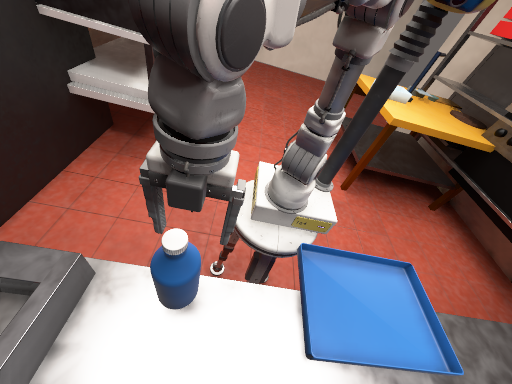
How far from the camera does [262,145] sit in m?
2.59

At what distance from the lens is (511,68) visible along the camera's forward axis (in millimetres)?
2208

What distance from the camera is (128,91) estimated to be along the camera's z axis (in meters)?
1.60

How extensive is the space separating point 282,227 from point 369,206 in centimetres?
194.1

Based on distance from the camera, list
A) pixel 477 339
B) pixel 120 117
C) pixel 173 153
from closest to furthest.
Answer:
pixel 173 153, pixel 477 339, pixel 120 117

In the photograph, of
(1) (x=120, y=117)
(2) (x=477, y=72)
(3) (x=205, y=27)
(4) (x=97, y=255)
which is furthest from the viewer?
(2) (x=477, y=72)

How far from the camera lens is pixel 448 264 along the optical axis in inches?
77.60

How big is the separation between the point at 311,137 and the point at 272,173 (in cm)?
27.4

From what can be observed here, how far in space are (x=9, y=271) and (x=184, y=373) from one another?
344 millimetres

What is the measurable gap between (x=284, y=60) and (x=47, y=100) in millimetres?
4785

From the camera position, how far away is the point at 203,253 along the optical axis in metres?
1.48

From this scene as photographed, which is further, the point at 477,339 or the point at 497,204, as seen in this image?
the point at 497,204

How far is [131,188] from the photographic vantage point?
171.1 cm

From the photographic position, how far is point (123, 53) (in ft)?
6.42

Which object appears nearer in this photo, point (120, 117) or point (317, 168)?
point (317, 168)

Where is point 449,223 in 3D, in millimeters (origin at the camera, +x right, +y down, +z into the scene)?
(2215, 361, 2412)

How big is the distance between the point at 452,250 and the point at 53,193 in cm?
353.5

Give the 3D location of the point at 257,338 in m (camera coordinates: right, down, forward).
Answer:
(0.003, 0.310, 0.446)

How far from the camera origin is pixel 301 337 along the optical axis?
46.7cm

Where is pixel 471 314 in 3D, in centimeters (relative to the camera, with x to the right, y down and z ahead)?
(170.1, 96.7, 166.3)

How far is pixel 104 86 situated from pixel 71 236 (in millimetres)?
1106

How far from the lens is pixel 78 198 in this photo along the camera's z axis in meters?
1.54

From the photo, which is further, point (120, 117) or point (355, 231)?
point (120, 117)
